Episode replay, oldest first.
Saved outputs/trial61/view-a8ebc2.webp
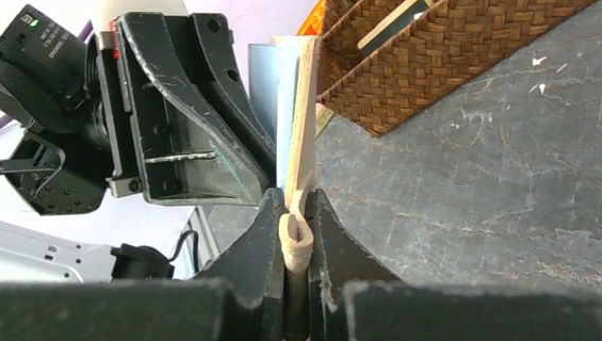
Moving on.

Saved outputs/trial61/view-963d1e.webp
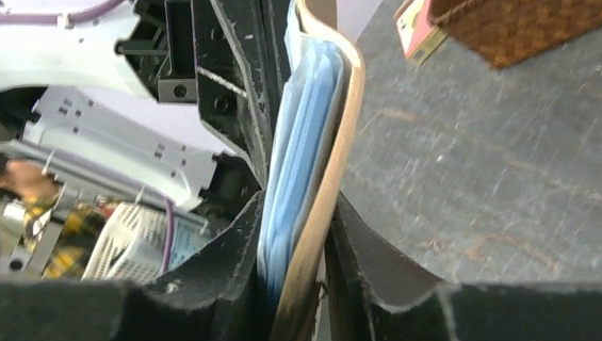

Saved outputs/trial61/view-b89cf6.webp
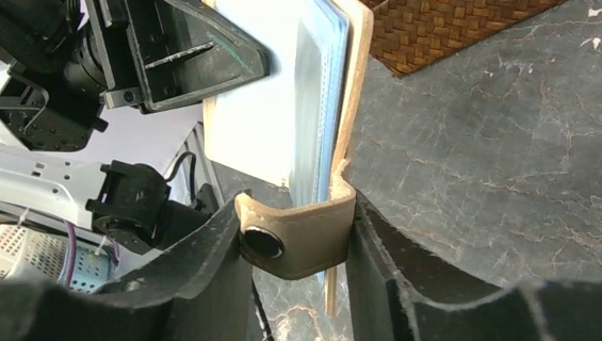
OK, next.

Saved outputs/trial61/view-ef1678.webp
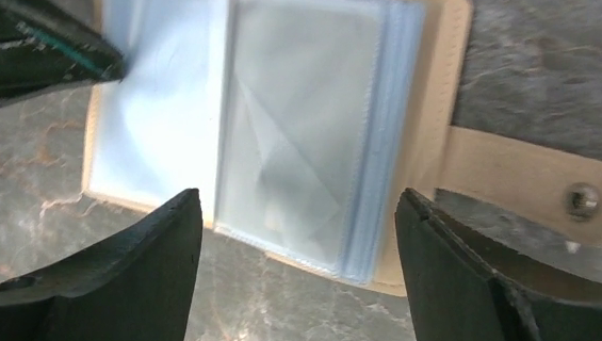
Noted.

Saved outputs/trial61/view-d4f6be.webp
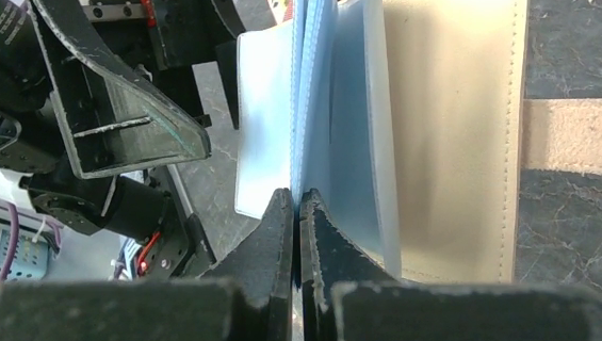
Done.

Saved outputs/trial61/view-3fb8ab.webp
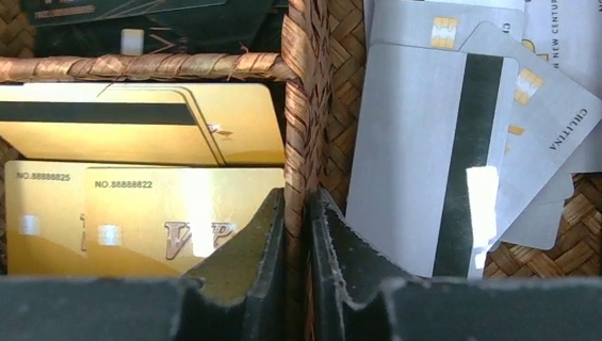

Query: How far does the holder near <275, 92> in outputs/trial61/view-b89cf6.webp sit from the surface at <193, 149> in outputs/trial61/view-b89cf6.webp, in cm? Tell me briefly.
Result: 61.6 centimeters
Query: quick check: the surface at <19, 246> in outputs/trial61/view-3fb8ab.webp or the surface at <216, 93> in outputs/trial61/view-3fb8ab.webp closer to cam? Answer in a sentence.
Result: That would be the surface at <216, 93> in outputs/trial61/view-3fb8ab.webp.
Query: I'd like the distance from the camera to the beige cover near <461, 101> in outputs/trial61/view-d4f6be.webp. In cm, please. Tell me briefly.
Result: Looks like 14.8 centimeters.
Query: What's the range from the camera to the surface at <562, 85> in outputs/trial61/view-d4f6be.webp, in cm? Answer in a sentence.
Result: The camera is 26.1 centimeters from the surface at <562, 85> in outputs/trial61/view-d4f6be.webp.
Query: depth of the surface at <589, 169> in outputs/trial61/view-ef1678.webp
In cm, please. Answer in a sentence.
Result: The surface at <589, 169> in outputs/trial61/view-ef1678.webp sits about 13.7 centimeters away.
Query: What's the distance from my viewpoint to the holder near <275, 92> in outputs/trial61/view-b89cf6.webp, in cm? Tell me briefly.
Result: Maybe 21.7 centimeters.
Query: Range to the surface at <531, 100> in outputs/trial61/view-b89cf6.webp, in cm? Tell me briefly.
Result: Approximately 30.2 centimeters.
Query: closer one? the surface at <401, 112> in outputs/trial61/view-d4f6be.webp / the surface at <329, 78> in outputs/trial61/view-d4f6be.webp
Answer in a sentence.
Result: The surface at <329, 78> in outputs/trial61/view-d4f6be.webp is closer.
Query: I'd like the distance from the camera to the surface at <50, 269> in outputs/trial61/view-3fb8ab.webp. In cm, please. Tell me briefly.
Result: Around 20.0 centimeters.
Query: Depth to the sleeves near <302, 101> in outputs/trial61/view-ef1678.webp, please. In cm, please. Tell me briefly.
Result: Roughly 16.6 centimeters.
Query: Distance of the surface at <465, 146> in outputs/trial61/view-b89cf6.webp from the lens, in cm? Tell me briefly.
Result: Maybe 33.1 centimeters.
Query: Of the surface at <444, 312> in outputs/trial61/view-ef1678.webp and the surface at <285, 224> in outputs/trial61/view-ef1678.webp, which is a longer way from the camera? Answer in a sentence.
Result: I'd go with the surface at <285, 224> in outputs/trial61/view-ef1678.webp.
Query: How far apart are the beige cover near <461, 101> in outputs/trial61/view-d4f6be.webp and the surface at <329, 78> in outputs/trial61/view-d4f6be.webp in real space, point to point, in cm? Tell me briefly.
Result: Straight line: 4.4 centimeters.
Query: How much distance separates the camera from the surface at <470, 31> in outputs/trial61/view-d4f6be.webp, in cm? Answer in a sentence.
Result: The surface at <470, 31> in outputs/trial61/view-d4f6be.webp sits about 14.4 centimeters away.
